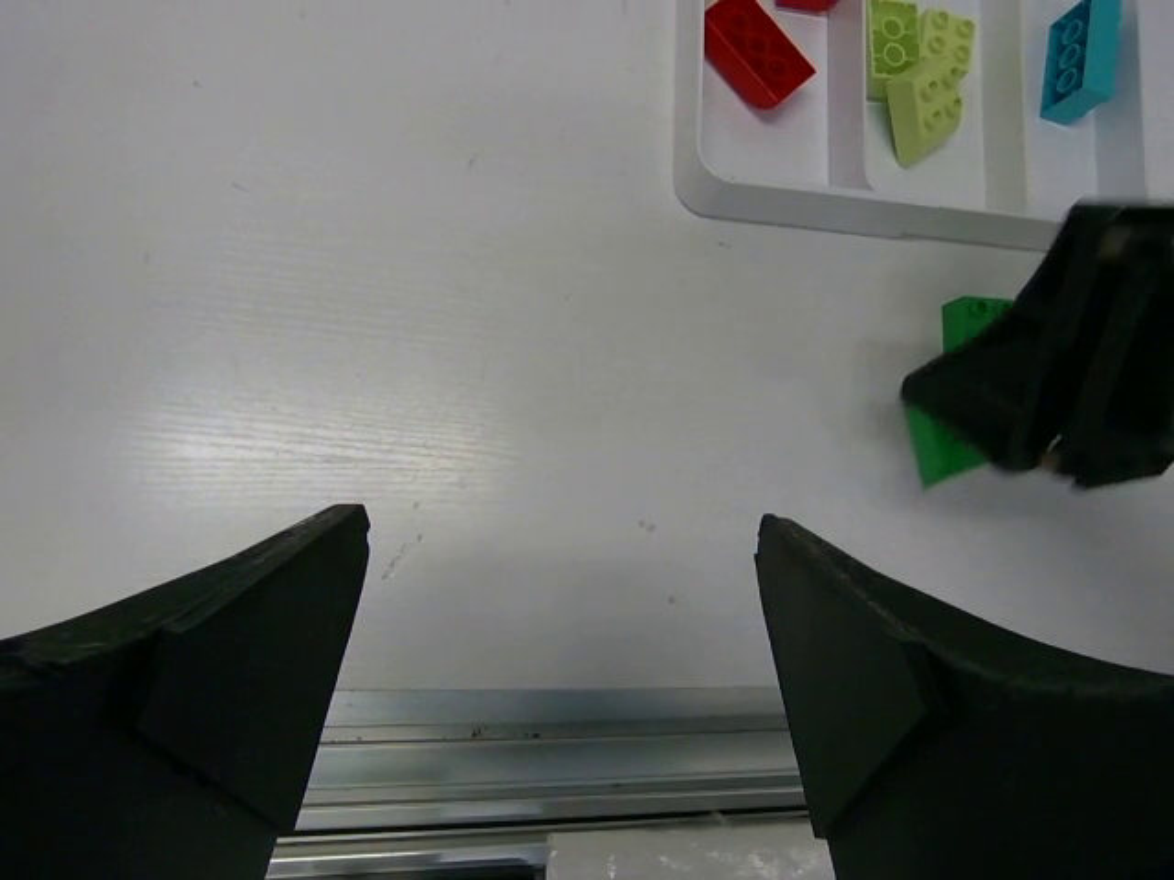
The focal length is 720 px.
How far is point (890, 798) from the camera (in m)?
0.08
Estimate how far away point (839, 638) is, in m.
0.10
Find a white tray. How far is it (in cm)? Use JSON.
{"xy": [809, 164], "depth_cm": 40.9}
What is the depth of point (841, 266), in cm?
40.9
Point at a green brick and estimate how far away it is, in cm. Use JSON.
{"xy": [894, 35], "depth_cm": 40.5}
